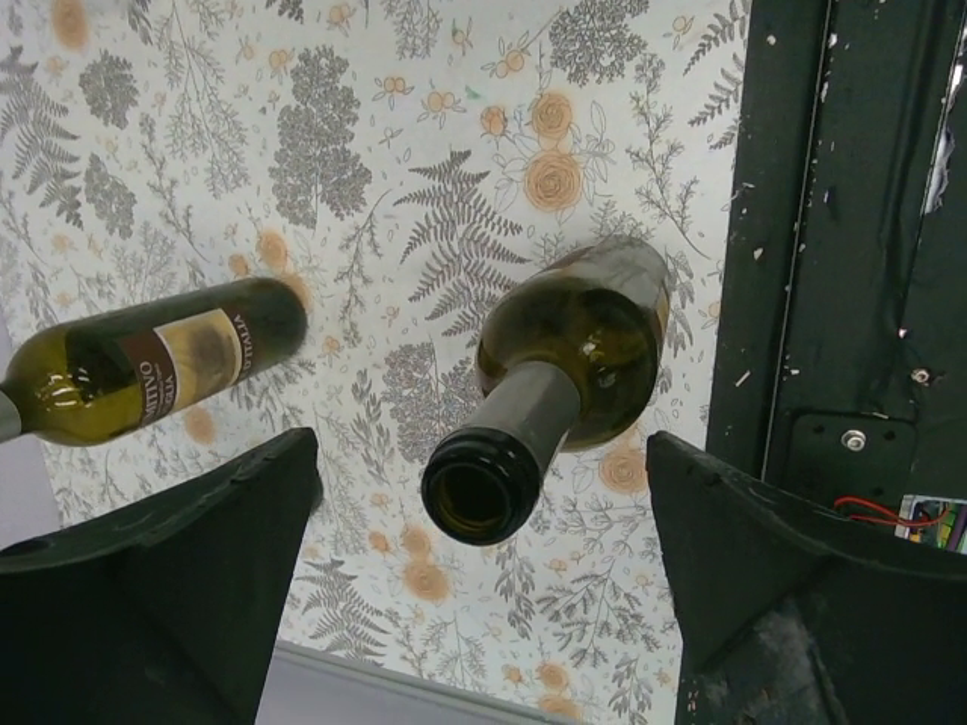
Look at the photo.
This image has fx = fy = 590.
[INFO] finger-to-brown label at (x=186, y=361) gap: 290 millimetres
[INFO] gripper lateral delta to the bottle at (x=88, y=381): left 216 millimetres
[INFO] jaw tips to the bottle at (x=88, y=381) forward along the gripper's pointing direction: 118 millimetres
